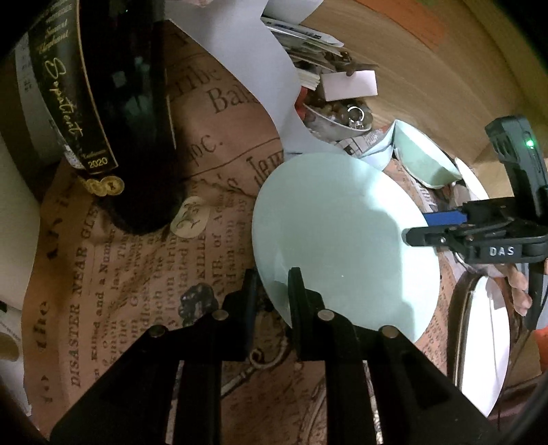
Measured from the camera, pixel <225, 70> is 10.3 cm away.
Pixel <368, 276> lies at roughly 15.6 cm from the camera.
The estimated distance from pixel <225, 70> to pixel <187, 271> is 12.6 cm.
